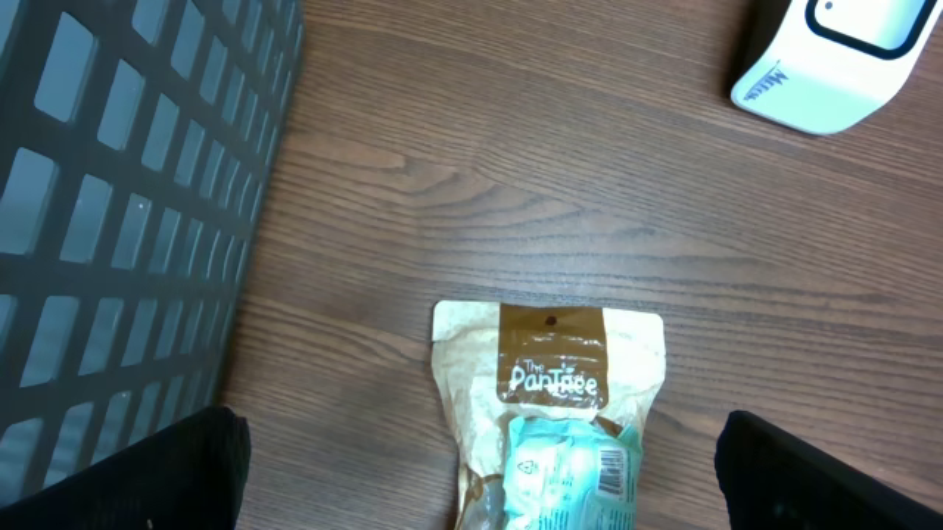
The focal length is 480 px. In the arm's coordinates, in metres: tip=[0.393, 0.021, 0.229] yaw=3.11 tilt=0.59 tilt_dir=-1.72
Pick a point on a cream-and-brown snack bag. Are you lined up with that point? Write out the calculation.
Cream-and-brown snack bag: at (551, 368)
Spot straight below the gripper: (446, 361)
Gap right in the image ≈ 0.065 m
Gap up in the image ≈ -0.004 m
Image right, in the arm's axes = (cos(yaw), sin(yaw)) = (cos(3.11), sin(3.11)) = (-1.000, 0.032)
Image up, in the arm's axes = (-sin(yaw), cos(yaw)) = (-0.032, -1.000)
Move = gap right × image right + gap up × image up = 0.065 × (-1.000, 0.032) + (-0.004) × (-0.032, -1.000) = (-0.065, 0.006) m
Goal = tip + move = (0.393, 0.021) + (-0.065, 0.006) = (0.328, 0.027) m
Distance to move = √((-0.065)² + 0.006²) = 0.065 m
Lined up (within 0.02 m)? 0.065 ≥ 0.02, so no
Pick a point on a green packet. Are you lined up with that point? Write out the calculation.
Green packet: at (570, 470)
Spot straight below the gripper: (446, 361)
Gap right in the image ≈ 0.071 m
Gap up in the image ≈ -0.059 m
Image right, in the arm's axes = (cos(yaw), sin(yaw)) = (cos(3.11), sin(3.11)) = (-1.000, 0.032)
Image up, in the arm's axes = (-sin(yaw), cos(yaw)) = (-0.032, -1.000)
Move = gap right × image right + gap up × image up = 0.071 × (-1.000, 0.032) + (-0.059) × (-0.032, -1.000) = (-0.069, 0.061) m
Goal = tip + move = (0.393, 0.021) + (-0.069, 0.061) = (0.324, 0.082) m
Distance to move = √((-0.069)² + 0.061²) = 0.092 m
Lined up (within 0.02 m)? 0.092 ≥ 0.02, so no
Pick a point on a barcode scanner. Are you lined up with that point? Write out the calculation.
Barcode scanner: at (836, 49)
Spot straight below the gripper: (446, 361)
Gap right in the image ≈ 0.242 m
Gap up in the image ≈ 0.198 m
Image right, in the arm's axes = (cos(yaw), sin(yaw)) = (cos(3.11), sin(3.11)) = (-1.000, 0.032)
Image up, in the arm's axes = (-sin(yaw), cos(yaw)) = (-0.032, -1.000)
Move = gap right × image right + gap up × image up = 0.242 × (-1.000, 0.032) + 0.198 × (-0.032, -1.000) = (-0.248, -0.190) m
Goal = tip + move = (0.393, 0.021) + (-0.248, -0.190) = (0.145, -0.169) m
Distance to move = √((-0.248)² + (-0.190)²) = 0.312 m
Lined up (within 0.02 m)? 0.312 ≥ 0.02, so no
